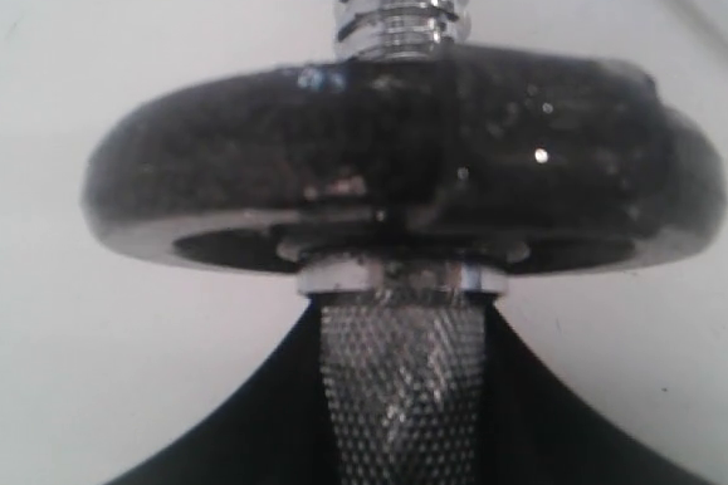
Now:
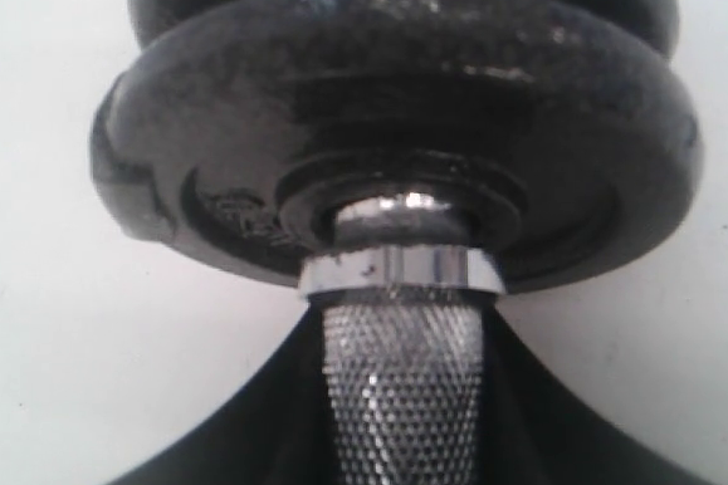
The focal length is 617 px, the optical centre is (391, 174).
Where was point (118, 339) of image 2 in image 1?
[118, 444]
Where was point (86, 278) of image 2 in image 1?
[91, 380]
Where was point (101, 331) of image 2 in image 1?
[102, 434]
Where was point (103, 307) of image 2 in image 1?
[106, 410]
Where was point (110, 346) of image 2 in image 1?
[109, 450]
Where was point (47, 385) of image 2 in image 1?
out of view
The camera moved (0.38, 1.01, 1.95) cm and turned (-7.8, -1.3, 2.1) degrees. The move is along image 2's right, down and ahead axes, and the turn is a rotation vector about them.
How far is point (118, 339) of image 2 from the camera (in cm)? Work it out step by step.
In image 1: (118, 444)
Lens distortion: small
With the camera's turn undone = (118, 444) rotated by (7.8, 1.3, -2.1) degrees = (155, 356)
Parallax in x = 155 − 118 = 37 px
Pixels from centre = 155 − 391 = -236 px
Depth = (focal length × move right − pixels from centre × move ahead) / parallax = (617 × 0.38 − (-236) × 1.95) / 37 = (234.46 − (-460.2)) / 37 = 694.66 / 37 = 18.8 cm
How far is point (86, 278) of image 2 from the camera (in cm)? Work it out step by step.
In image 1: (91, 380)
Lens distortion: small
With the camera's turn undone = (91, 380) rotated by (7.8, 1.3, -2.1) degrees = (124, 299)
Parallax in x = 124 − 86 = 38 px
Pixels from centre = 124 − 391 = -267 px
Depth = (focal length × move right − pixels from centre × move ahead) / parallax = (617 × 0.38 − (-267) × 1.95) / 38 = (234.46 − (-520.65)) / 38 = 755.11 / 38 = 19.9 cm
